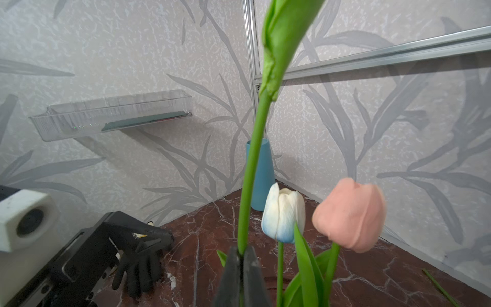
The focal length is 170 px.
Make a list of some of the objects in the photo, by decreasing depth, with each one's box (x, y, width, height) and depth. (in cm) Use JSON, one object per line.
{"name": "white blue tulip", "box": [261, 183, 44, 60], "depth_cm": 13.8}
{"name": "pink tulip", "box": [312, 178, 74, 75], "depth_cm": 10.3}

